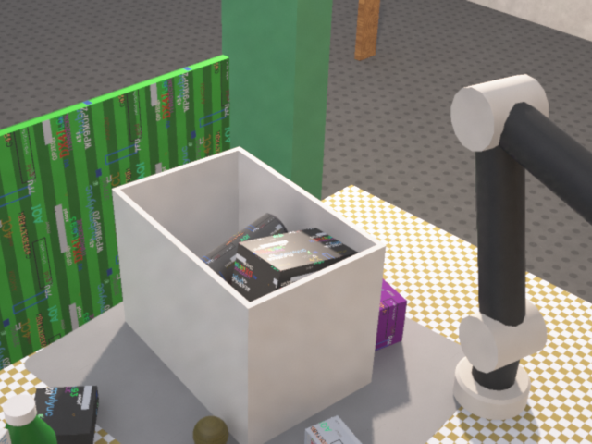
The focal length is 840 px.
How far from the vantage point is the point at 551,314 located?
124.3 cm

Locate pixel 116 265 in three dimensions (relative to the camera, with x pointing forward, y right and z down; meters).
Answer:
(1.674, -0.359, 0.086)

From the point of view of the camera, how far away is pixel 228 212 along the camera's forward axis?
3.999ft

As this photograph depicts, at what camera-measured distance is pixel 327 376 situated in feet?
3.41

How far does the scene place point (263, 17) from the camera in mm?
2298

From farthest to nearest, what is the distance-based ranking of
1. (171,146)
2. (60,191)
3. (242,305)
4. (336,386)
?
(171,146) → (60,191) → (336,386) → (242,305)

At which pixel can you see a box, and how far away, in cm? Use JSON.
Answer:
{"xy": [69, 412], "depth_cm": 101.2}

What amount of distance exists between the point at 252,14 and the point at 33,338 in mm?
1144

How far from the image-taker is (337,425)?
99.2cm

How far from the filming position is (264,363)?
0.95m

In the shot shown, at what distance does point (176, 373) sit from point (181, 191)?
24.3 centimetres

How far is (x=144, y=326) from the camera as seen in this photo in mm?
1144

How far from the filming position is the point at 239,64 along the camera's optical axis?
2.44 m

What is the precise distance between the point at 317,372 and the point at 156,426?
0.689ft

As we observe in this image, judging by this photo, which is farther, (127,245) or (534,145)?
(127,245)

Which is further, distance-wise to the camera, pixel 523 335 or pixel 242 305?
pixel 523 335

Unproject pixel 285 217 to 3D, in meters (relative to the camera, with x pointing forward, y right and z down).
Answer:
(1.135, -0.014, -0.006)

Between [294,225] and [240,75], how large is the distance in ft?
4.64

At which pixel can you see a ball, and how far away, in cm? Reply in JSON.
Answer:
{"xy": [210, 431], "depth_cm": 97.9}
